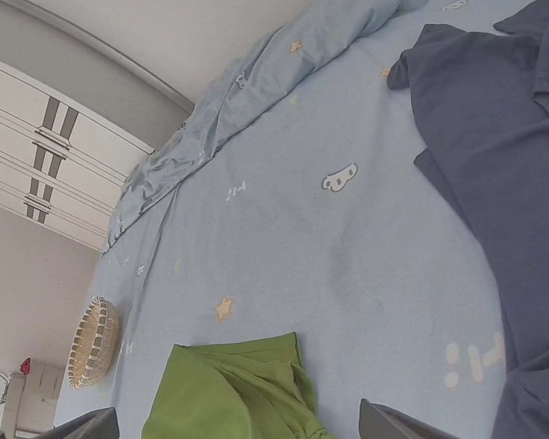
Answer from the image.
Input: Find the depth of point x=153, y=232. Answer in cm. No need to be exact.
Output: 75 cm
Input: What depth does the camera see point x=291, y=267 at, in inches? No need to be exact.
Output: 12 in
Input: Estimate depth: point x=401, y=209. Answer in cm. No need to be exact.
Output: 26 cm
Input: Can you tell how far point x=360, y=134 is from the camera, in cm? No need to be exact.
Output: 36 cm
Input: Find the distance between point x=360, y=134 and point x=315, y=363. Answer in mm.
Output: 298 mm
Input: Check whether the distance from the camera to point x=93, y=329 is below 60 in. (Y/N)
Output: Y
